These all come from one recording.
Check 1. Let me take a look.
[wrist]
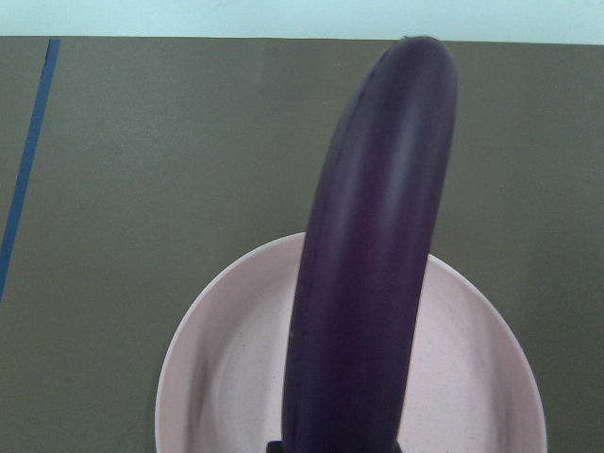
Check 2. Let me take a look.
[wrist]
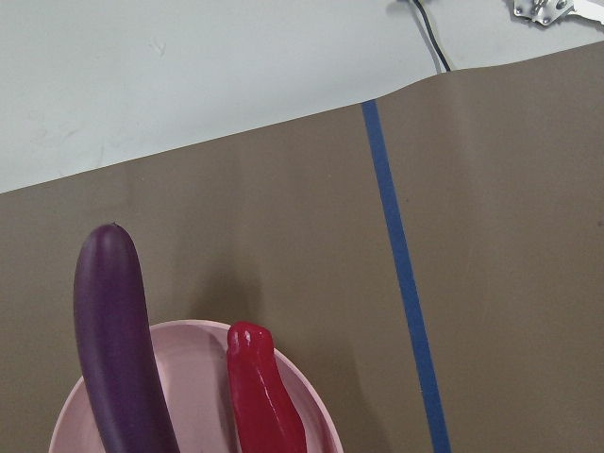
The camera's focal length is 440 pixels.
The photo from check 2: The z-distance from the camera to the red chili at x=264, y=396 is 249 mm.
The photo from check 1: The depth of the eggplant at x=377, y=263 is 88 mm.
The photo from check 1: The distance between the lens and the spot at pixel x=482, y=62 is 272 mm.
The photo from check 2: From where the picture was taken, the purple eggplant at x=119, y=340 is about 249 mm away.
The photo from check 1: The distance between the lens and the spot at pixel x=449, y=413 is 239 mm.
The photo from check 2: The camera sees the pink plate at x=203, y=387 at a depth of 298 mm.
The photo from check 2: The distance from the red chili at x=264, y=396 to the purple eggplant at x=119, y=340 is 89 mm.
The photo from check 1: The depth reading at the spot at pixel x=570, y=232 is 247 mm.
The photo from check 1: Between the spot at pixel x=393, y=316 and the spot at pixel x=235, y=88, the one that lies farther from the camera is the spot at pixel x=235, y=88.
